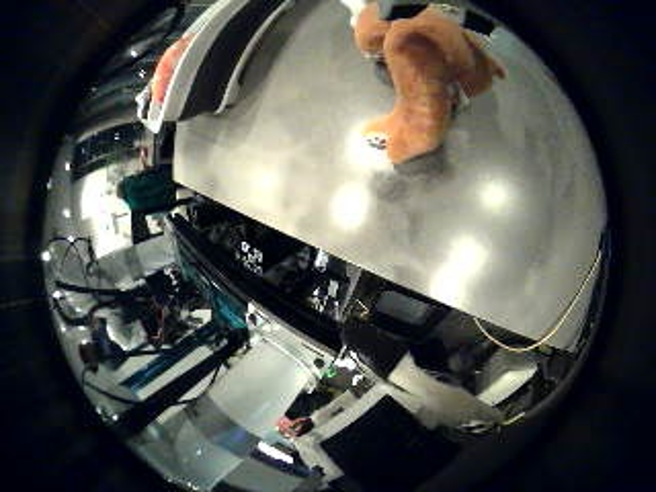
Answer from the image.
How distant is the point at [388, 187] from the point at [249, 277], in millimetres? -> I get 244 millimetres.
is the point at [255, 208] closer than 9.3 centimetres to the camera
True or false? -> False
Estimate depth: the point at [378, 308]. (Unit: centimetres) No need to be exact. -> 89 centimetres, roughly.
